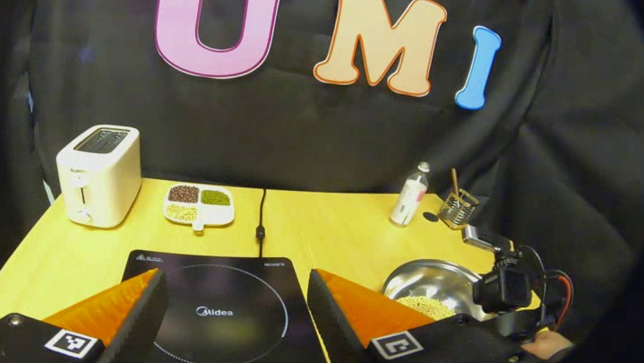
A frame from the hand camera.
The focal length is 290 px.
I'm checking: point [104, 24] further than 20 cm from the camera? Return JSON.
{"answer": true}

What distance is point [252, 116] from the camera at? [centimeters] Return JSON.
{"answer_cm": 62.9}

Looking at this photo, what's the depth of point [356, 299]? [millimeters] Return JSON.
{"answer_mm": 127}

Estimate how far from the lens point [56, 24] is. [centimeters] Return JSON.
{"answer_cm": 34.7}

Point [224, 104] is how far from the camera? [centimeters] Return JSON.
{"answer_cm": 59.4}

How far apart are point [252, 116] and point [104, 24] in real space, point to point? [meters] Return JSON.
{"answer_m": 0.439}

